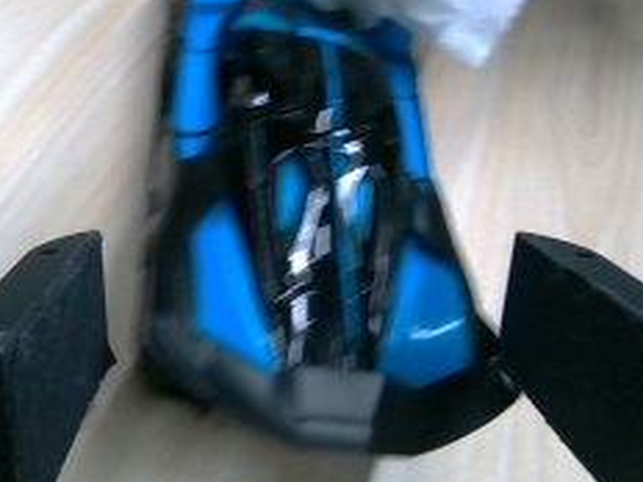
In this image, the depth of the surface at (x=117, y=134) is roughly 144 millimeters.
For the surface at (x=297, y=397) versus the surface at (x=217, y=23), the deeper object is the surface at (x=217, y=23).
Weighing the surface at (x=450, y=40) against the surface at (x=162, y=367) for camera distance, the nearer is the surface at (x=162, y=367).
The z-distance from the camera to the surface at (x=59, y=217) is 127 millimeters.
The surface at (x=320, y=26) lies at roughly 146 millimeters from the camera.
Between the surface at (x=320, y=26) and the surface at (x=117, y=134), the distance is 56 millimeters.
